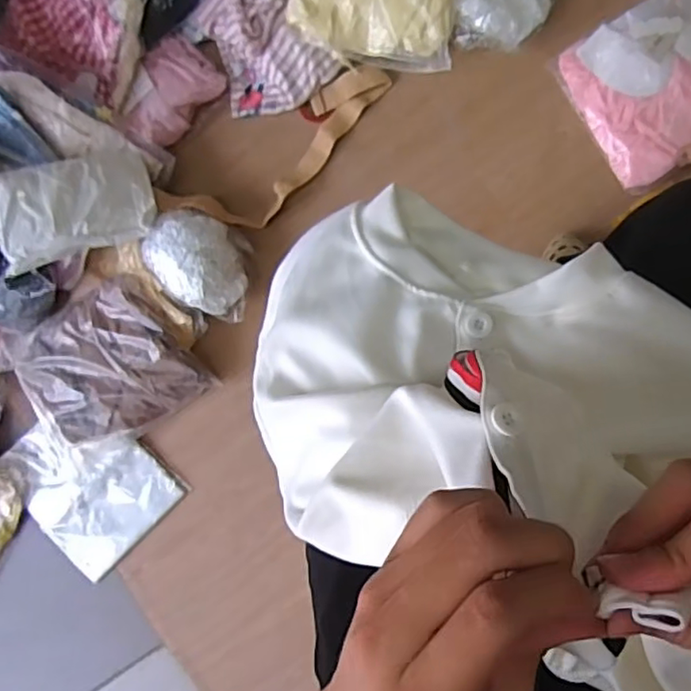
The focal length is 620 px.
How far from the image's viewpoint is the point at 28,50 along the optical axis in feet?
3.375

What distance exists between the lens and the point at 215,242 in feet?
3.205

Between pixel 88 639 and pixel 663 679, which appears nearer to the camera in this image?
pixel 663 679

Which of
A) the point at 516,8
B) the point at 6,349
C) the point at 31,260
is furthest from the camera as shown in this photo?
the point at 6,349

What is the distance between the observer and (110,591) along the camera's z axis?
44.22 inches

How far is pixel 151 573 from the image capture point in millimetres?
1104

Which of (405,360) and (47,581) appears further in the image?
(47,581)

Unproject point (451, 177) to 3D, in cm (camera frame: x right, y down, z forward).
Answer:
(17.3, -26.8, 96.9)

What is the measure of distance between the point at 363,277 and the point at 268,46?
2.326 feet

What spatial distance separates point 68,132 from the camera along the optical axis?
0.997m

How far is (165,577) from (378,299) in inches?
34.45

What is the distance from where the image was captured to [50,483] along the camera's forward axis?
3.694 feet

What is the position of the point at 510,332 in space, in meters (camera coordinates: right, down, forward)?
(0.111, -0.009, 0.397)

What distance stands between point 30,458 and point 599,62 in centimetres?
110.7

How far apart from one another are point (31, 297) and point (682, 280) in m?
0.922

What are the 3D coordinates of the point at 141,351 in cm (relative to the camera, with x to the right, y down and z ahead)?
(-29.9, 0.8, 101.4)

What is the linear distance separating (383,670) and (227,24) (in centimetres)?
100.4

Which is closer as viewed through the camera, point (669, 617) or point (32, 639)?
point (669, 617)

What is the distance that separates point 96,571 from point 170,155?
69.6 centimetres

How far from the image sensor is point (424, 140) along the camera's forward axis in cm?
97.3

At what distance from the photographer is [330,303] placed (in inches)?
16.28

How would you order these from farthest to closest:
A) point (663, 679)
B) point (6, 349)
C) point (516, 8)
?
point (6, 349), point (516, 8), point (663, 679)

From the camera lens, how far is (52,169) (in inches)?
38.82
